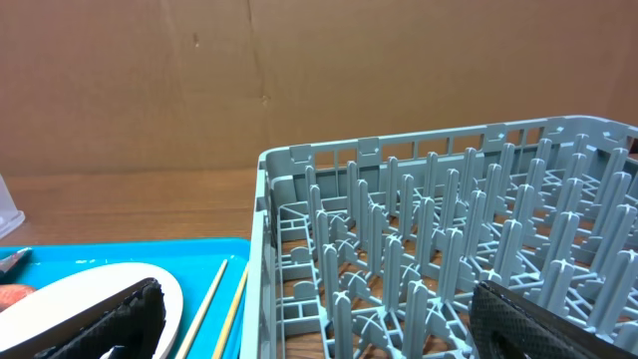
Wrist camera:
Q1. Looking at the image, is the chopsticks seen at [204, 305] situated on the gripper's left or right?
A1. left

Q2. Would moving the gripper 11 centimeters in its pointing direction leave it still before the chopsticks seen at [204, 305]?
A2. Yes.

